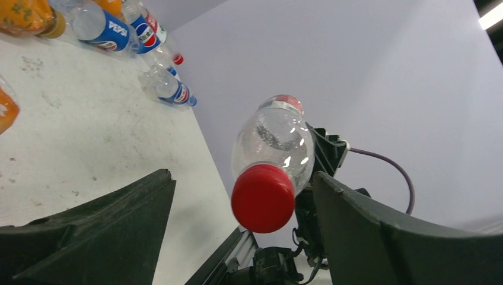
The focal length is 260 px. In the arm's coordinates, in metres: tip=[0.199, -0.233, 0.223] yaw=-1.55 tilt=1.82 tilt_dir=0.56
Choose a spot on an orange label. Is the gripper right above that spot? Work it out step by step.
Orange label: at (26, 18)
Where the gripper would land: left of the image
Gap right in the image ≈ -0.211 m (as if seen from straight overhead; perspective puts the point's pixel right of the landing spot)
Gap up in the image ≈ 0.175 m
Image right, in the arm's axes = (cos(yaw), sin(yaw)) = (cos(-1.55), sin(-1.55)) = (0.021, -1.000)
Image up, in the arm's axes = (-sin(yaw), cos(yaw)) = (1.000, 0.021)
Move = gap right × image right + gap up × image up = -0.211 × (0.021, -1.000) + 0.175 × (1.000, 0.021) = (0.171, 0.215) m
New position = tip + move = (0.199, -0.233) + (0.171, 0.215) = (0.370, -0.018) m
Distance to move = √(0.171² + 0.215²) = 0.275 m
Lined up (within 0.02 m)? 0.275 ≥ 0.02, so no
